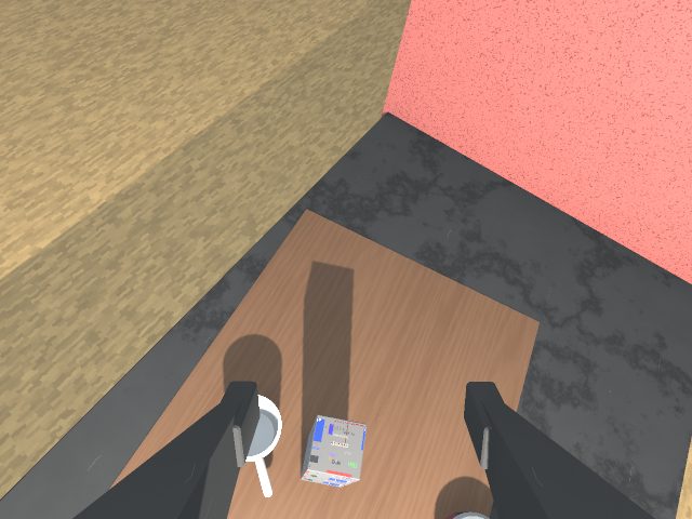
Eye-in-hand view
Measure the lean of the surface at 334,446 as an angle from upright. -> 90 deg
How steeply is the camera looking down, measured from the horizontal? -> 59 deg
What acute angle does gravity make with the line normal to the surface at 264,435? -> 0 deg
